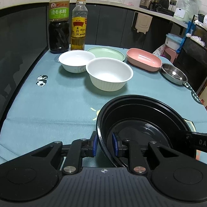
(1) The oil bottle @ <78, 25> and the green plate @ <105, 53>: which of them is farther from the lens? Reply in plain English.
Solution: For the oil bottle @ <78, 25> versus the green plate @ <105, 53>, the deeper object is the green plate.
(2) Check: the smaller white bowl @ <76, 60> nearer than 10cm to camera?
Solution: Nope.
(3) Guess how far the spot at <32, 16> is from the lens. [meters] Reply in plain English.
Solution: In camera coordinates, the spot at <32, 16> has a depth of 0.390m.
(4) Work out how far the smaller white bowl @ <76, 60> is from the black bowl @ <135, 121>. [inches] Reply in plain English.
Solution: The real-world distance between the smaller white bowl @ <76, 60> and the black bowl @ <135, 121> is approximately 10.2in.
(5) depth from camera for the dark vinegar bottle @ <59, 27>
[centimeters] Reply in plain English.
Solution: Looking through the camera, the dark vinegar bottle @ <59, 27> is about 34.5cm away.
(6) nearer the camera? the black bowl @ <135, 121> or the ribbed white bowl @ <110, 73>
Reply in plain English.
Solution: Of the black bowl @ <135, 121> and the ribbed white bowl @ <110, 73>, the lower depth value goes to the black bowl.
